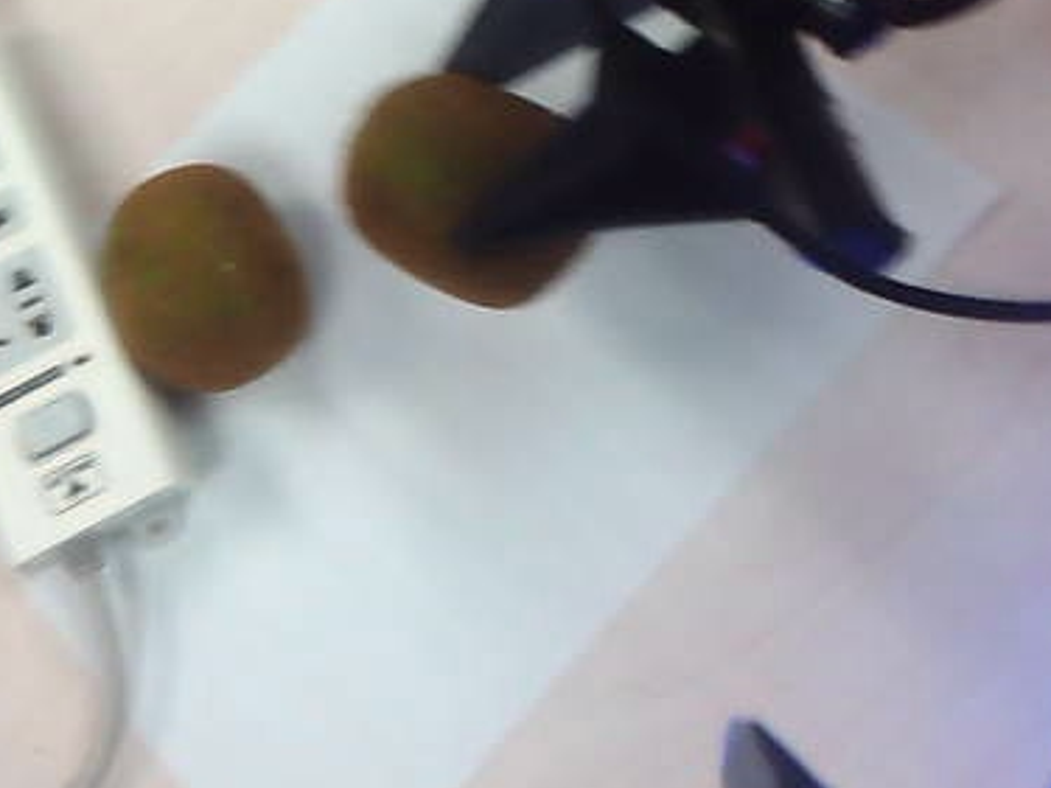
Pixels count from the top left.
The estimated distance from the power strip near <74, 450> to the kiwi near <203, 281> is 6 centimetres.
The kiwi near <203, 281> is roughly 6 centimetres across.
